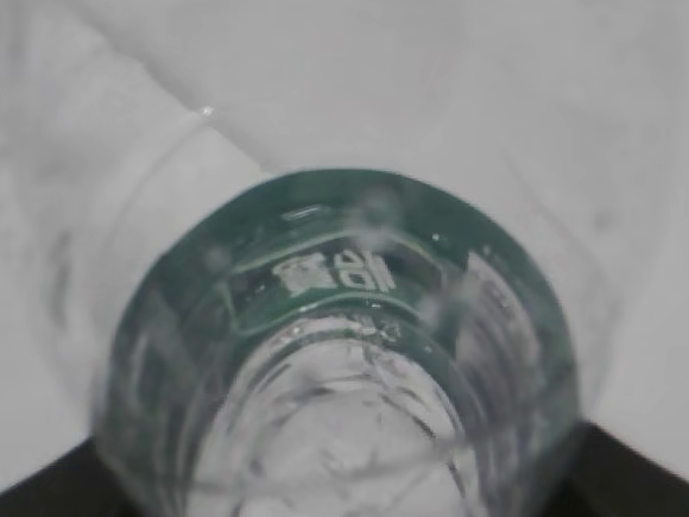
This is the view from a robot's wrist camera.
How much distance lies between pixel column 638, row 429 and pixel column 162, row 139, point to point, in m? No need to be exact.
Around 0.47m.
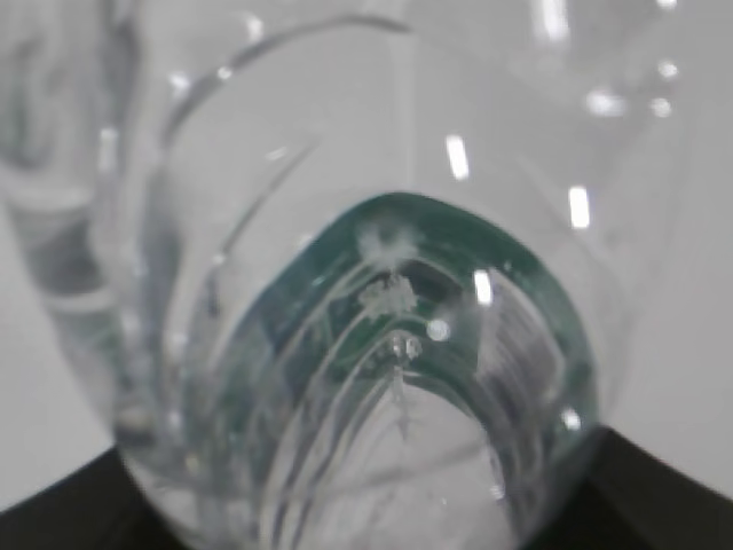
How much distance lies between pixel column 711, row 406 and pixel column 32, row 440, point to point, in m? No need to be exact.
Around 0.35m.
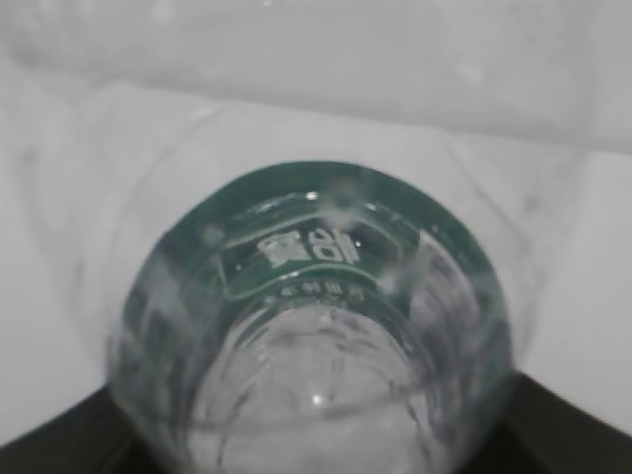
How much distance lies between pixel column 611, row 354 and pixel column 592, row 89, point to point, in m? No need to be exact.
Around 0.21m.
